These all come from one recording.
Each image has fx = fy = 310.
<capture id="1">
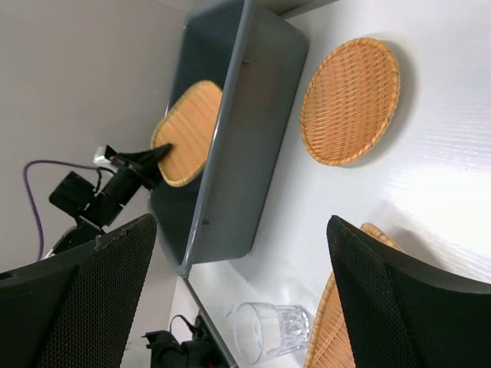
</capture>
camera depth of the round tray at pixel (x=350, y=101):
433mm
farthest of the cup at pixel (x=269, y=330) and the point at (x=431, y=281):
the cup at pixel (x=269, y=330)
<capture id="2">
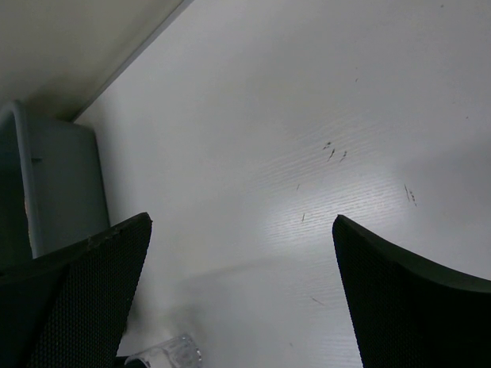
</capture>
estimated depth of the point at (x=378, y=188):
308mm
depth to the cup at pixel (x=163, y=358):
450mm
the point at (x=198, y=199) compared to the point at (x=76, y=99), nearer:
the point at (x=198, y=199)
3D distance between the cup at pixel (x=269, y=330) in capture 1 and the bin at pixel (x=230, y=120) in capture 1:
318mm
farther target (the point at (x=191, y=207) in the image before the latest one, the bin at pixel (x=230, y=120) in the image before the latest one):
the point at (x=191, y=207) in the image before the latest one
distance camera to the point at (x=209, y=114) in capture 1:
610mm
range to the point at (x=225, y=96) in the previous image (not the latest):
473mm
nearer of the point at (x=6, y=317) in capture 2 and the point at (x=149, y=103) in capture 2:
the point at (x=6, y=317) in capture 2
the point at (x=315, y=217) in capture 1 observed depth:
479mm
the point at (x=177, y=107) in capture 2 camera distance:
496mm
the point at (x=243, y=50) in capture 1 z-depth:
458mm
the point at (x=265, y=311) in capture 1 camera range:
453mm
